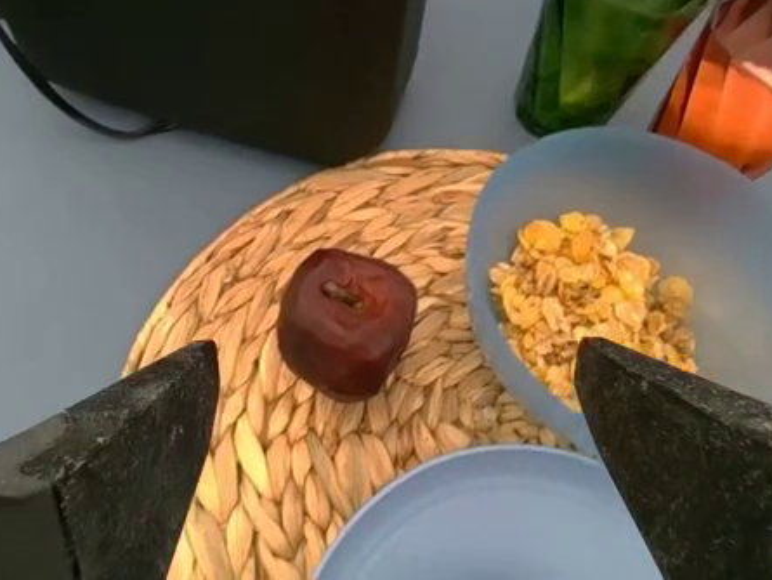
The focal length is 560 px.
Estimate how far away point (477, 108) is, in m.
0.394
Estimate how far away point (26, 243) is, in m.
0.315
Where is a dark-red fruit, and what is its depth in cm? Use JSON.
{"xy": [346, 322], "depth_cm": 22.0}
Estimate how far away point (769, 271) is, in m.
0.275
